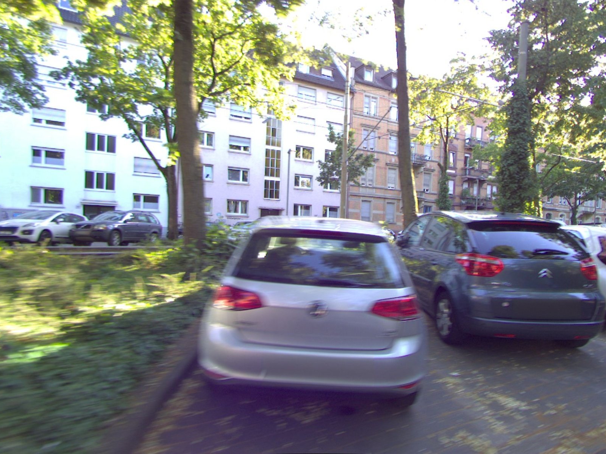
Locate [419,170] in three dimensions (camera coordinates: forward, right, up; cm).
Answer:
(4311, 1373, 637)

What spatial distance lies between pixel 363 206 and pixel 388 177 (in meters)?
4.67

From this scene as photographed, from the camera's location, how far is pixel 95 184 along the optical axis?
29118 millimetres

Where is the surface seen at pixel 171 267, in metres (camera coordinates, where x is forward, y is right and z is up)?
(6.25, -2.16, -0.65)

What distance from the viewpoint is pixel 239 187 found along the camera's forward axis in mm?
33887

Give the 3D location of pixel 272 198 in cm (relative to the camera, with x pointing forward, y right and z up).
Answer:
(3535, -278, 262)

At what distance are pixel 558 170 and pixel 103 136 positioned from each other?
3691 cm

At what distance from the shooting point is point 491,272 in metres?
4.07

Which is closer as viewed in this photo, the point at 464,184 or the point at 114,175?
the point at 114,175

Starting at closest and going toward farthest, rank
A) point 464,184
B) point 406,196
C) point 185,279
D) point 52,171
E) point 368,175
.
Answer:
point 185,279
point 406,196
point 52,171
point 368,175
point 464,184

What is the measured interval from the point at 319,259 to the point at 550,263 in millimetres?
3010

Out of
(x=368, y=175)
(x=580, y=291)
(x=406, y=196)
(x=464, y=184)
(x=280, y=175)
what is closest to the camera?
(x=580, y=291)

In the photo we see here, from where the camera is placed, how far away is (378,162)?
133 feet

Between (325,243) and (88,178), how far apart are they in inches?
1220

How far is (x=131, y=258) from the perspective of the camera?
8.23 m

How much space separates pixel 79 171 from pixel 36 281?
28.2 metres

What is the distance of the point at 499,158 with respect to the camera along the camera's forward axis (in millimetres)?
12047

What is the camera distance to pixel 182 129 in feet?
23.6

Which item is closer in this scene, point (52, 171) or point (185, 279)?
point (185, 279)

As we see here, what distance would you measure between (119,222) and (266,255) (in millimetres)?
15980

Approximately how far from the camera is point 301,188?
120 feet

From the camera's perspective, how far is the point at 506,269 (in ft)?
13.3
